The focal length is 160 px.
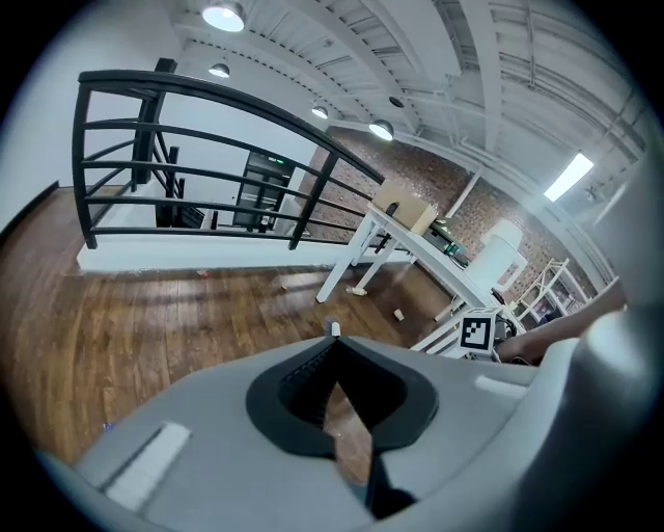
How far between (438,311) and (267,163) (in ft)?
21.050

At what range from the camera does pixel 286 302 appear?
0.990 metres

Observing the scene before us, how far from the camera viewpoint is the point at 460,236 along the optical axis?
2.698 m

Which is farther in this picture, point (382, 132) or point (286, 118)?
point (382, 132)

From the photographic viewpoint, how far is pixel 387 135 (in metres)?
2.455

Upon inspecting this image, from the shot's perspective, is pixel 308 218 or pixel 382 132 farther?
pixel 382 132

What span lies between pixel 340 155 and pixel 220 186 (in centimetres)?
498.9

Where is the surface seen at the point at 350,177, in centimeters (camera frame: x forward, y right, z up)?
(453.5, 57.0, 262.3)

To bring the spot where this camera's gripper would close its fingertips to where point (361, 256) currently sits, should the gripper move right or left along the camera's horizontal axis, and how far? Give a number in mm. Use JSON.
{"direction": "right", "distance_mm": 336}

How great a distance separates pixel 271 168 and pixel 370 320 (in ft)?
19.644

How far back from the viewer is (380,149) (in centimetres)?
385.6

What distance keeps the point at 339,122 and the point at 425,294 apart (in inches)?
246.54

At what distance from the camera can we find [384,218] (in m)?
0.746

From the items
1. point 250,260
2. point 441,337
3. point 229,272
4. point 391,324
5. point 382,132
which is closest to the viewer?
point 229,272

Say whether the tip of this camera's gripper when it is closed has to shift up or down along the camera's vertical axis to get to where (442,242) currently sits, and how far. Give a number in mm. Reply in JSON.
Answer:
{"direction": "up", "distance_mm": 149}

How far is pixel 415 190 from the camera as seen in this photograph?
3.314m

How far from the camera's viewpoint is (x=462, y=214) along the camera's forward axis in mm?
2634

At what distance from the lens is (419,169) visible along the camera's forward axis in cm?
319.7

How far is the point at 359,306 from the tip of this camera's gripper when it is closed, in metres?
1.272

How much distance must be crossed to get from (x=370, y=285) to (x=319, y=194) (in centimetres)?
109.0

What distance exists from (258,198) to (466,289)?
22.031 feet

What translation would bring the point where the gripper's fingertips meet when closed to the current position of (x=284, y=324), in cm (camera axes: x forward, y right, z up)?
(75.0, -28.3, -31.9)

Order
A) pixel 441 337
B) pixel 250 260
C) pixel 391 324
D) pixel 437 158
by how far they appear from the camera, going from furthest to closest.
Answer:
pixel 437 158
pixel 441 337
pixel 391 324
pixel 250 260

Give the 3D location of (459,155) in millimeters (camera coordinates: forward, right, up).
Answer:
(2445, 2759, 2298)

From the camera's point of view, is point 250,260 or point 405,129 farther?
point 405,129

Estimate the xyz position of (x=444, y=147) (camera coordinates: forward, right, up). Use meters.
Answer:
(2.617, 2.552, 2.587)

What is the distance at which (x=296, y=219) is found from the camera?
1131mm
